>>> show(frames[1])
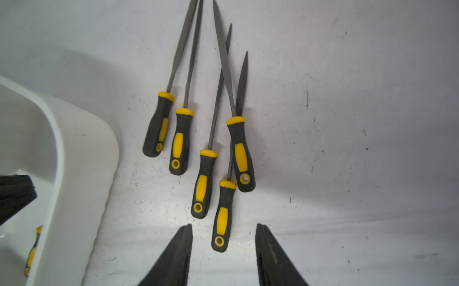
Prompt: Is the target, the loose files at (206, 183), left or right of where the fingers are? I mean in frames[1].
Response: left

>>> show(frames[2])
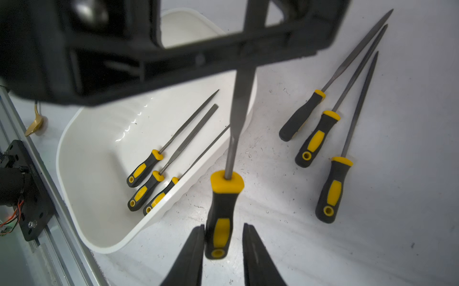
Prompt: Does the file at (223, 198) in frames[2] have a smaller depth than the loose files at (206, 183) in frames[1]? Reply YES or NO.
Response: YES

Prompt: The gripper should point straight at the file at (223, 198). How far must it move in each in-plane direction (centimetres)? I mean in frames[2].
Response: left 0.1, then up 2.8

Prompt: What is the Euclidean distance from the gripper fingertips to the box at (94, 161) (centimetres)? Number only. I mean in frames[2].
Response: 24.1

